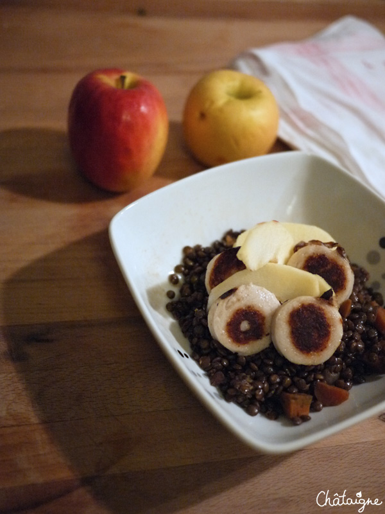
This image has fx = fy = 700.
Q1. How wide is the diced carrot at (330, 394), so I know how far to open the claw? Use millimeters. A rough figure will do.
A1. 11 mm

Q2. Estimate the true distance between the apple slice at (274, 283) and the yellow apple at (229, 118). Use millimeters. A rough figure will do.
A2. 141 mm

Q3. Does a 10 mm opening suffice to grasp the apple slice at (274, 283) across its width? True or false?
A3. false

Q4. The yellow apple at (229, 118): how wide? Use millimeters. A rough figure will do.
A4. 69 mm

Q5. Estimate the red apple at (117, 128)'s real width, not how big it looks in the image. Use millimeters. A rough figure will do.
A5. 66 mm

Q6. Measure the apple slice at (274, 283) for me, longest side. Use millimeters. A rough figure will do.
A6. 63 mm

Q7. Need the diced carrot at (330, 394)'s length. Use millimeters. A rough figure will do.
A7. 17 mm

